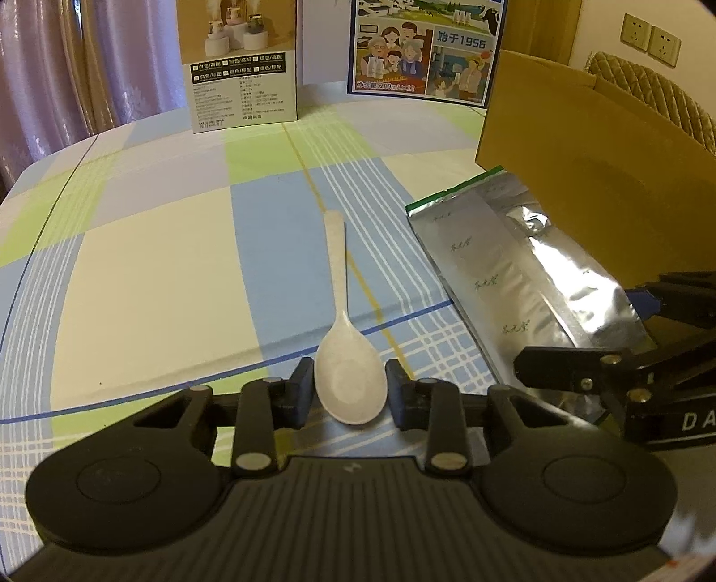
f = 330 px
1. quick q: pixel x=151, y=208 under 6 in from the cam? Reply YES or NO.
NO
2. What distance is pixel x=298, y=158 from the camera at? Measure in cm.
30.1
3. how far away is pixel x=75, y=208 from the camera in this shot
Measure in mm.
247
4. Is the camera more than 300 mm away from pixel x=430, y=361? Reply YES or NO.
NO
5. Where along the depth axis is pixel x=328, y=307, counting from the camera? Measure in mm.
192
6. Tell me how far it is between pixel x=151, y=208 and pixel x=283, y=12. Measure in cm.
24.2
